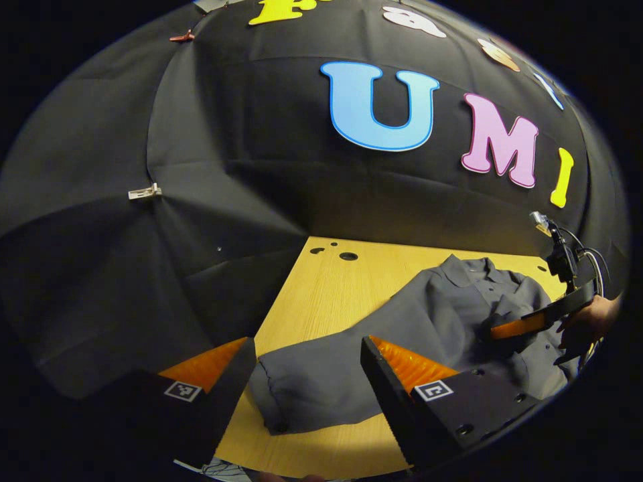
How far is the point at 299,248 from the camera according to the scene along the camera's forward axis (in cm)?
75.0

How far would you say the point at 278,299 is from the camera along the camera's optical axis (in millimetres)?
416

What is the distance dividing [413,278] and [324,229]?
34.7cm

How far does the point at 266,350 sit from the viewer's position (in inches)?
11.12

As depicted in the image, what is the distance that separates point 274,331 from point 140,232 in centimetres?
44.2

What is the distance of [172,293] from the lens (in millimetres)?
497

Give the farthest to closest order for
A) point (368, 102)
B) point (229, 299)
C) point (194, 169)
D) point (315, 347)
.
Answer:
point (229, 299) → point (194, 169) → point (368, 102) → point (315, 347)

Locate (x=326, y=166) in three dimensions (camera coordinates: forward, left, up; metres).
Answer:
(0.564, -0.016, 0.236)

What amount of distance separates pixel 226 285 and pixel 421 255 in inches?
25.21

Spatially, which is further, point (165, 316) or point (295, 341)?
point (165, 316)

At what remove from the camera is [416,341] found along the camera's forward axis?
0.289 metres

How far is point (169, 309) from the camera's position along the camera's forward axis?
0.471 metres

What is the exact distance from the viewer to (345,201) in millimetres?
634

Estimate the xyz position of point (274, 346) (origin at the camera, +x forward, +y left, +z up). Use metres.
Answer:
(0.293, 0.071, -0.188)

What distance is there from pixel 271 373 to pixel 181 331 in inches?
18.01

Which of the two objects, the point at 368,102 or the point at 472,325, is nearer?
the point at 472,325

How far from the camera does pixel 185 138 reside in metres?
0.459

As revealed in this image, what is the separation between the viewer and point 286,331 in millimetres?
332

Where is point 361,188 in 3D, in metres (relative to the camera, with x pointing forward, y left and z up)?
(0.599, -0.117, 0.173)

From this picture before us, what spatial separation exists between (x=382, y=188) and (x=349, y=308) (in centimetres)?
39.6

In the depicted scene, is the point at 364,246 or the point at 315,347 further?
the point at 364,246

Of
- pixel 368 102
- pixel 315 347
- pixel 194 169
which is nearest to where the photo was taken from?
pixel 315 347

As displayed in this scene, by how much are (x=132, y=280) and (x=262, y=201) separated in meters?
0.467
